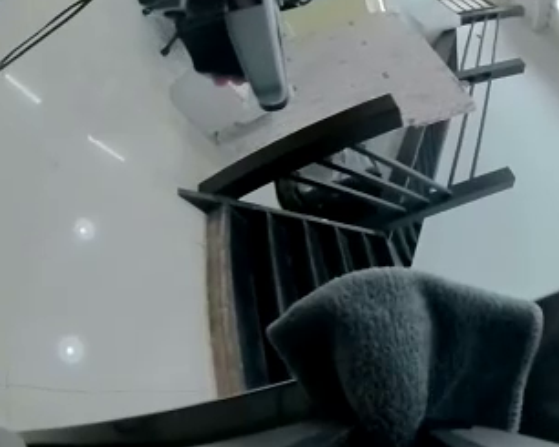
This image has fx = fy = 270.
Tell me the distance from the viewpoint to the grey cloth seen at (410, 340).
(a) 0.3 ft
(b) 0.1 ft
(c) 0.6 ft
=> (a)
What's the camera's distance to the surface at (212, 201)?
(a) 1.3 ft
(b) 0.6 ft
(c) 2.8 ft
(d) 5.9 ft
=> (d)
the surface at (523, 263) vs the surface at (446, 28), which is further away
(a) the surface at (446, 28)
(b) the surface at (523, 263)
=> (a)
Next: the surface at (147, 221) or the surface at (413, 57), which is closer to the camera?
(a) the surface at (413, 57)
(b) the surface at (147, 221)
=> (b)
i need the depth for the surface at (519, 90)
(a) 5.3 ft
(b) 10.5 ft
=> (b)
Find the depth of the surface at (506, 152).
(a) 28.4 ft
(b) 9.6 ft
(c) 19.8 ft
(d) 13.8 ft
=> (b)
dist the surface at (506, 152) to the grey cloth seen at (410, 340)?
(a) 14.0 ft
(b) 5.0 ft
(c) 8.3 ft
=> (a)
